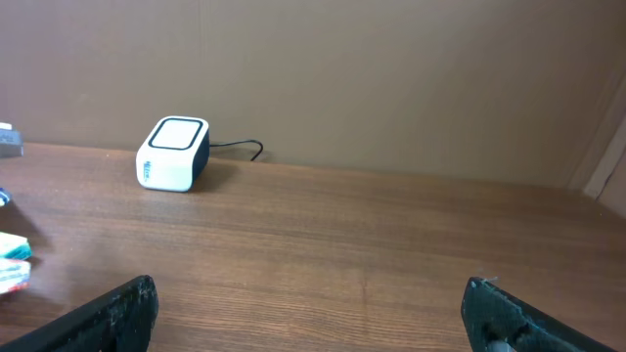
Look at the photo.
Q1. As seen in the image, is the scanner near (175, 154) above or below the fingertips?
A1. above

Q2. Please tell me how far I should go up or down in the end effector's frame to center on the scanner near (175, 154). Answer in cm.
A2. down by 10.3cm

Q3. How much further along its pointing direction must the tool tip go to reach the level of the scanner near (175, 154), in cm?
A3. ~38.2cm

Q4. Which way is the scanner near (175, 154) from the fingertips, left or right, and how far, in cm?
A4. left by 21.0cm

